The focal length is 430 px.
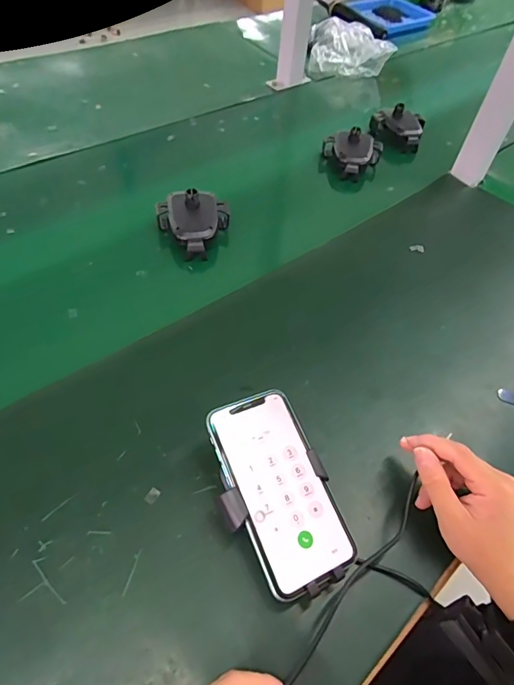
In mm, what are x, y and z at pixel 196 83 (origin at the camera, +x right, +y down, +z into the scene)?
(-116, -495, 814)

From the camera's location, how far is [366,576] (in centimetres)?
33.6

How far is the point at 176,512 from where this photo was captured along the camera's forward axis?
0.35 m

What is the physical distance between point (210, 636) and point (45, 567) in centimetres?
13.4

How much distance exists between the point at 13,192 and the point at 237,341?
1.229 ft

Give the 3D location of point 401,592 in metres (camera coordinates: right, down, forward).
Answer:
(0.113, 0.195, 0.332)

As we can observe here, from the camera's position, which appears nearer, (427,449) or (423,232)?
(427,449)

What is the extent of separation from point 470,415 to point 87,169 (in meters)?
0.59

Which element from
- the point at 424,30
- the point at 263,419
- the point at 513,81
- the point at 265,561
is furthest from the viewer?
the point at 424,30

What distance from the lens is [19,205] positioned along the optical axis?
0.57 metres

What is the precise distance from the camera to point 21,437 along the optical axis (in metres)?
0.38

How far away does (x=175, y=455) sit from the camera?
383 mm

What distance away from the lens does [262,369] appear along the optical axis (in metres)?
0.44

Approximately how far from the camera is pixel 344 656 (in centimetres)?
31.1

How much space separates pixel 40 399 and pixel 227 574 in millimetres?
236

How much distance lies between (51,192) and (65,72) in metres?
0.37

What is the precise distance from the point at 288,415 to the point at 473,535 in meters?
0.17

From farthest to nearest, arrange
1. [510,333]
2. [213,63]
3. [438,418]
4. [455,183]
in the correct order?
1. [213,63]
2. [455,183]
3. [510,333]
4. [438,418]

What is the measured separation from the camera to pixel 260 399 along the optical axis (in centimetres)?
36.5

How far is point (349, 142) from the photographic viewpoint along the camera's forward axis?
68.7 centimetres

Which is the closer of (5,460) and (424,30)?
(5,460)

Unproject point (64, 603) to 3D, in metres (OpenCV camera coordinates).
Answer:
(-0.140, 0.190, 0.310)

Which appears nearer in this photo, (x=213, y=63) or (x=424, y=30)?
(x=213, y=63)
